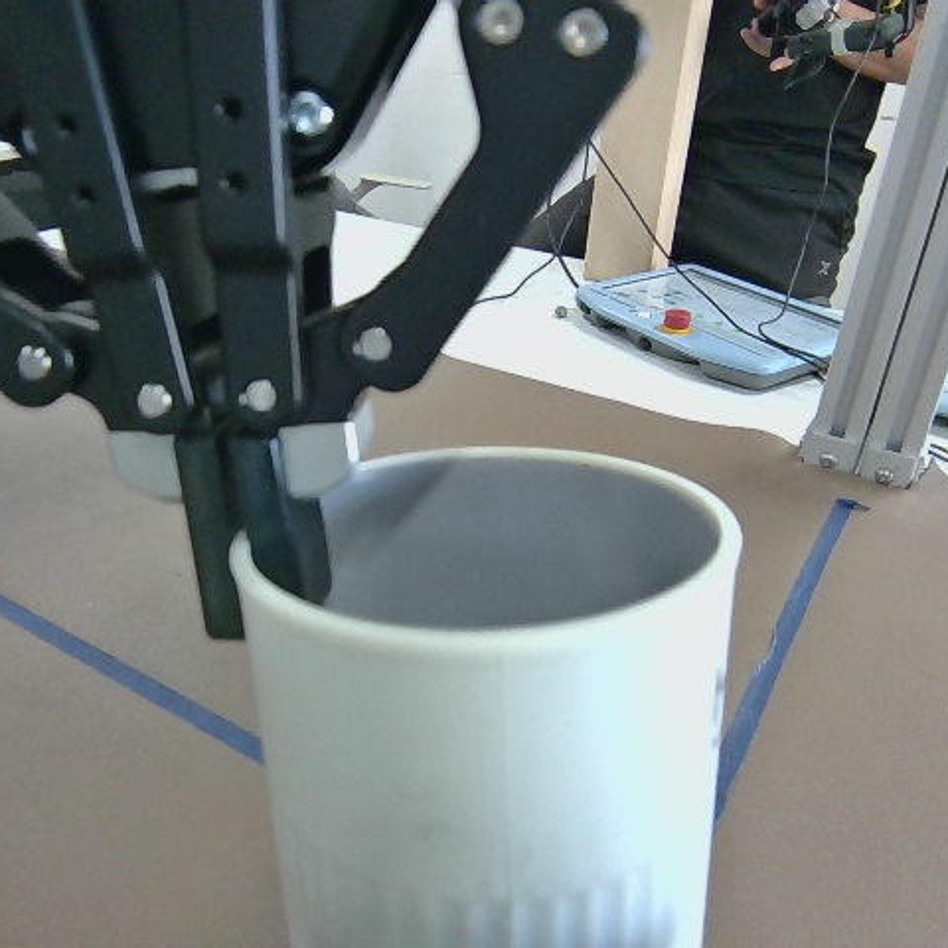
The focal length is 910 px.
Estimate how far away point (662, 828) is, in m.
0.13
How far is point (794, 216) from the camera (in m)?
1.39
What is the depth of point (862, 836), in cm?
33.5
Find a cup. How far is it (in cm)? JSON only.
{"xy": [490, 719], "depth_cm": 11.8}
